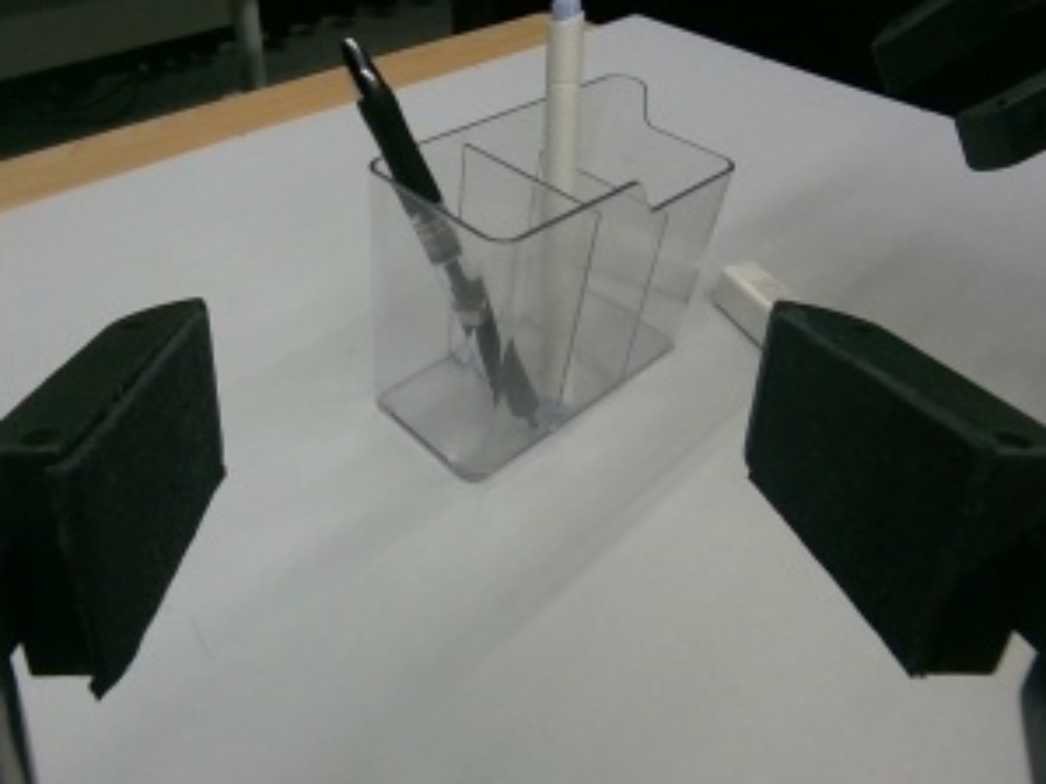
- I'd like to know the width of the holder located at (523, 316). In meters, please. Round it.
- Something like 0.14 meters.
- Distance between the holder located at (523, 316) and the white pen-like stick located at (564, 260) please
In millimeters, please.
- It comes to 21 millimeters.
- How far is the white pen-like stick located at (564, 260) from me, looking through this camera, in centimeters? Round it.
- 23 centimeters from the camera.
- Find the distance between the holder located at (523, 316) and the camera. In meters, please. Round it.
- The camera is 0.23 meters from the holder located at (523, 316).
